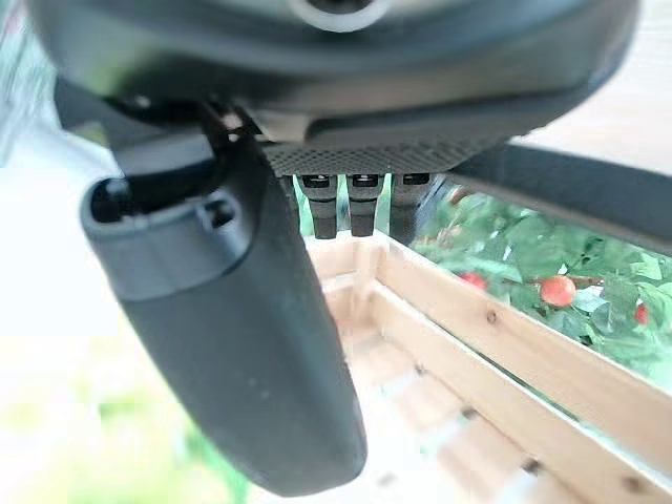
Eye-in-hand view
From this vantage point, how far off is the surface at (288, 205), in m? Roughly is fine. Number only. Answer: 0.06
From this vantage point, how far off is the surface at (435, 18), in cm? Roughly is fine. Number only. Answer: 4
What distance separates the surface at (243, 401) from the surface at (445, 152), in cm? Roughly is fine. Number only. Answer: 7
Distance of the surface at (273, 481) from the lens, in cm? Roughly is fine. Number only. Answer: 8
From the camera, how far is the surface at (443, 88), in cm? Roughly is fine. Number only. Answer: 5
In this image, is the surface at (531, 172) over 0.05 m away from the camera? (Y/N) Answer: Y
